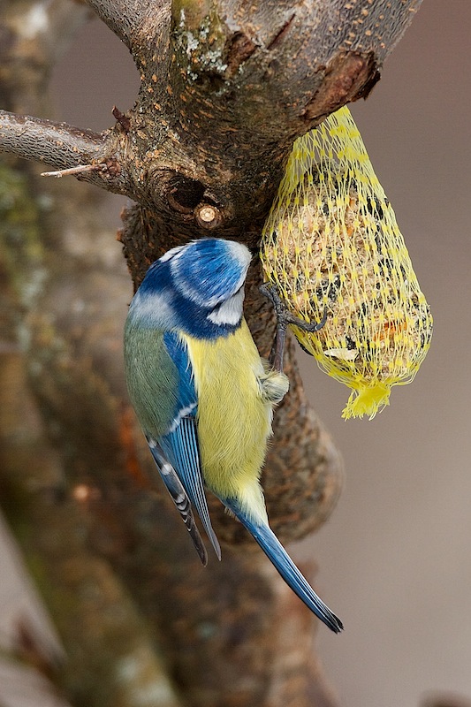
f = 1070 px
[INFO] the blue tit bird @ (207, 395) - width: 4.6cm
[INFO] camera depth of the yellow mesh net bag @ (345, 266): 28.2cm
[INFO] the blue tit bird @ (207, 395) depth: 32.6cm
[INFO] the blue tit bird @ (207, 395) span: 12.5cm
